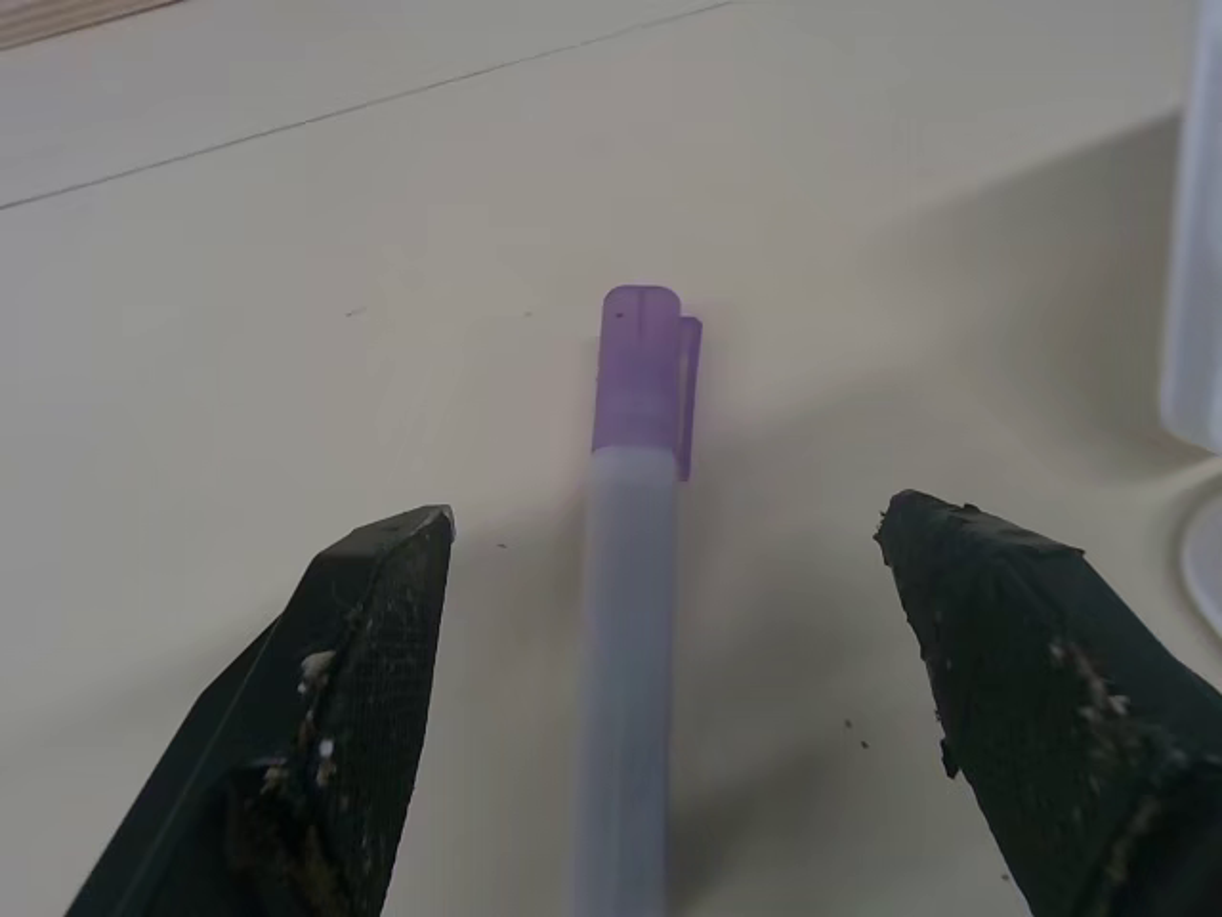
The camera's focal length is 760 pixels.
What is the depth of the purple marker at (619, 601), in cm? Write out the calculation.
Real size ≈ 1.6 cm
Edge pixels: (583, 599), (675, 605)
Size in pixels = √((675 - 583)² + (605 - 599)²) = 92 px
Distance = focal length · real size / size in pixels = 760 · 1.6 / 92 = 13.2 cm
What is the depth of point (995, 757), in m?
0.076
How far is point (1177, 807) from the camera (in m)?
0.055
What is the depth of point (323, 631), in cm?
6.7
